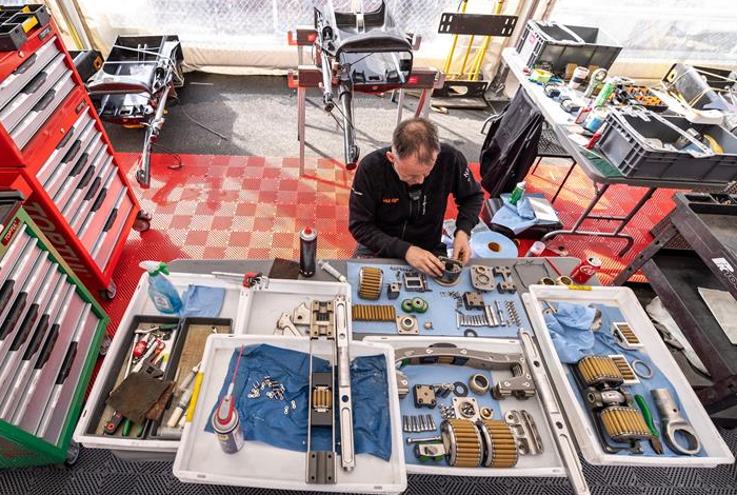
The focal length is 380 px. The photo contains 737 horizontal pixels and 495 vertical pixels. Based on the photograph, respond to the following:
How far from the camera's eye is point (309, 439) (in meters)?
1.15

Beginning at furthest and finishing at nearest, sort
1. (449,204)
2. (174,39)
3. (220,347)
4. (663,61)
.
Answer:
(663,61) → (174,39) → (449,204) → (220,347)

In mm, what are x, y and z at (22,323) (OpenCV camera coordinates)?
(-1439, 317, 1521)

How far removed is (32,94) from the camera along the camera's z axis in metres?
1.67

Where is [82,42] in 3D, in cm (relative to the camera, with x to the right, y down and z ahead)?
(-336, -241, 425)

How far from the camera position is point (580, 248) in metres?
3.27

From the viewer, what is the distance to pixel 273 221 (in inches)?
124

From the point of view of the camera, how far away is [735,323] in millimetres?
2037

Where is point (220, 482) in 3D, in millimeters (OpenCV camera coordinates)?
(-423, 668, 1084)

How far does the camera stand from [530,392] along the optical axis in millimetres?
1408

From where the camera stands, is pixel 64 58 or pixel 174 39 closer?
pixel 64 58

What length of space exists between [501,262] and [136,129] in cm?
392

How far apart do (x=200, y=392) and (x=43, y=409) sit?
3.43 feet

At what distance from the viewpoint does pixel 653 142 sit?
267 cm

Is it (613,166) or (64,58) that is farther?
(613,166)

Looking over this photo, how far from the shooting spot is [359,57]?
8.65 ft

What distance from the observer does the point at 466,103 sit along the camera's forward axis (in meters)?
4.85

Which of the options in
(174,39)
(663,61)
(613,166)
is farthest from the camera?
(663,61)

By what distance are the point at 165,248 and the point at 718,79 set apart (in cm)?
533

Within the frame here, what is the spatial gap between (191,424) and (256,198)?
242 centimetres

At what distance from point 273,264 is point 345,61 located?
1.44m

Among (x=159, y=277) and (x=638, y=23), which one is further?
(x=638, y=23)

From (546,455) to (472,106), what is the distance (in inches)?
170
